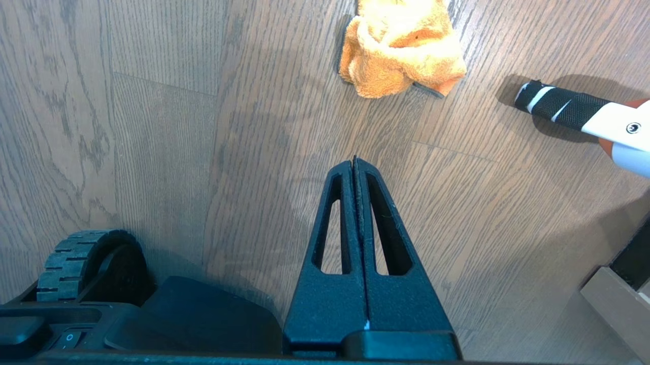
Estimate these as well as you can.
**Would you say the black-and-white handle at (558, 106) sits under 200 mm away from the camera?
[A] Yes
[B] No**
[B] No

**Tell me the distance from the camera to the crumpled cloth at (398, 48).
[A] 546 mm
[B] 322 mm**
[B] 322 mm

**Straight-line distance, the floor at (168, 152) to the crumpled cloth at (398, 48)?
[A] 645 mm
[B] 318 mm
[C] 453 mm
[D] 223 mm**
[B] 318 mm

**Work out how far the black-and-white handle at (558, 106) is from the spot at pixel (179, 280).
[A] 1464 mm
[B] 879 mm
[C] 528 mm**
[C] 528 mm

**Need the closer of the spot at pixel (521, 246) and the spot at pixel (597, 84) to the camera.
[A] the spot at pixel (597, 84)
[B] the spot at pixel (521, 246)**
[A] the spot at pixel (597, 84)

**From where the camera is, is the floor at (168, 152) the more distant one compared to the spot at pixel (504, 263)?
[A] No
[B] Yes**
[A] No

